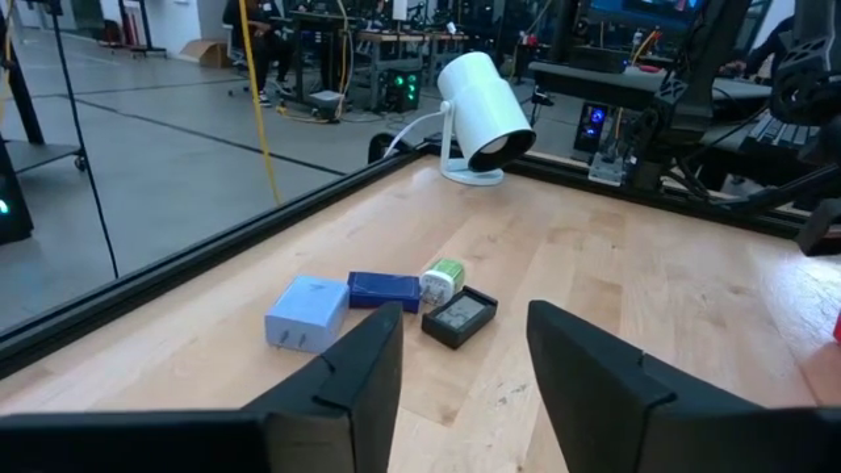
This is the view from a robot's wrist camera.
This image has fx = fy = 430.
sideways alignment to the dark blue bar near (383,289) = left 4.5 cm
fingertips → the light blue block near (306,312) = 22.1 cm
Wrist camera up/down from the tool axis toward the black block near (459,315) = down
the black block near (459,315) ahead of fingertips along the tool axis = 20.7 cm
